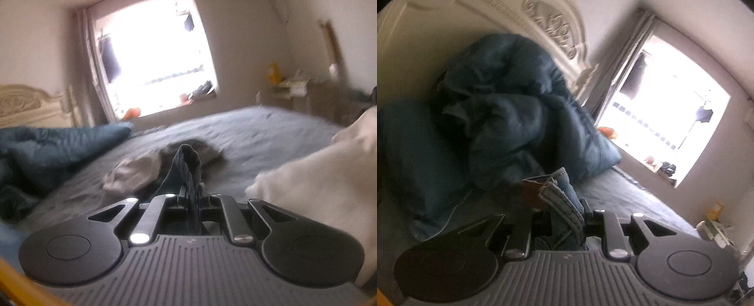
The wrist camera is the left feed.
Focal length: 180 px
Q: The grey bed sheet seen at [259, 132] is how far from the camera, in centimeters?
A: 80.3
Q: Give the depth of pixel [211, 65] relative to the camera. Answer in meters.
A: 2.148
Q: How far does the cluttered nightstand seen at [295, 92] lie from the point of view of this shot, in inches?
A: 64.0
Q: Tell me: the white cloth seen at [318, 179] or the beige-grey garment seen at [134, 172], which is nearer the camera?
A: white cloth
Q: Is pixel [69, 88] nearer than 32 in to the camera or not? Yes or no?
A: No
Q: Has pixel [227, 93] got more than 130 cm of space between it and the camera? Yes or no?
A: Yes
